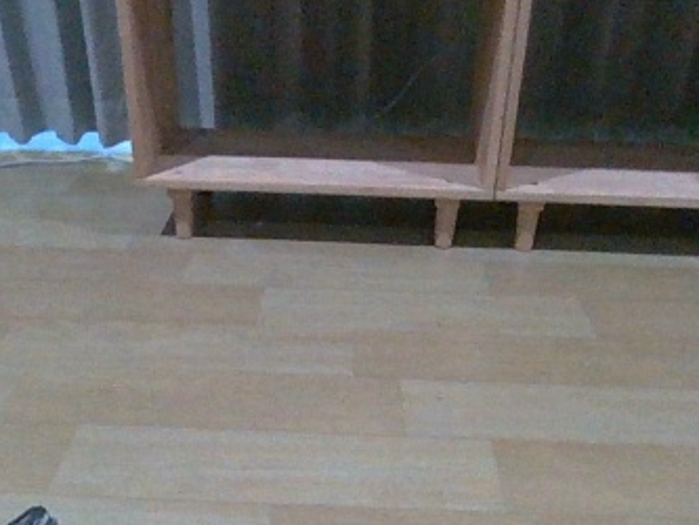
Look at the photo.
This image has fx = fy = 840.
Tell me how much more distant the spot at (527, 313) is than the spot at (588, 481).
Estimated 13.7 inches.
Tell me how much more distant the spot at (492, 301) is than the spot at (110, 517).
Estimated 18.5 inches.
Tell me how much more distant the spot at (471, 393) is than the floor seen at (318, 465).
Estimated 5.5 inches.
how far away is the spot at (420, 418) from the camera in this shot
I'd say 39.6 inches.
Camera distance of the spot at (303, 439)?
It's 37.8 inches away.
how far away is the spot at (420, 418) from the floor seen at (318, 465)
About 6.1 inches.
